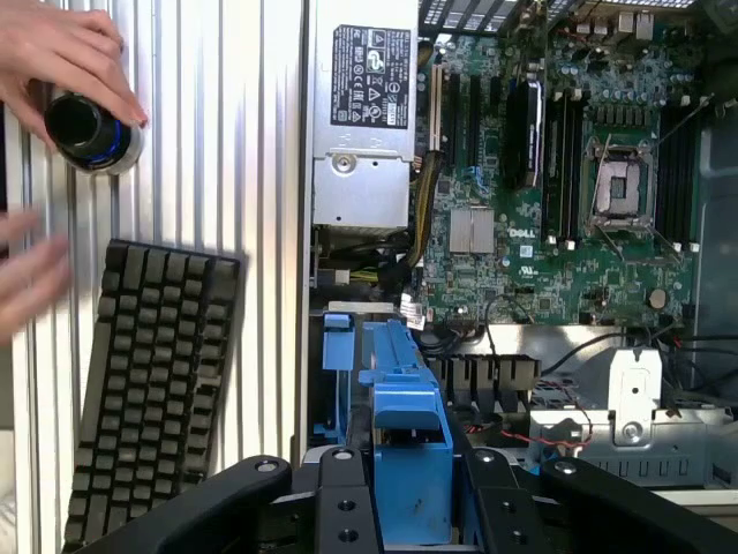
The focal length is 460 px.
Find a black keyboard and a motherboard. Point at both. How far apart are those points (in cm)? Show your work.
Black keyboard: at (167, 300), depth ≈ 42.4 cm
Motherboard: at (585, 239), depth ≈ 46.8 cm
Offset in the image plane ≈ 41.8 cm
Depth offset = 46.8 − 42.4 = 4.4 cm
Total distance = √(offset in the image plane² + depth offset²) = √(41.8² + 4.4²) = 42.0 cm
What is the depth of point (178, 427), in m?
0.43
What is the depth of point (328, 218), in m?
0.30
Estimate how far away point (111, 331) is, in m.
0.42
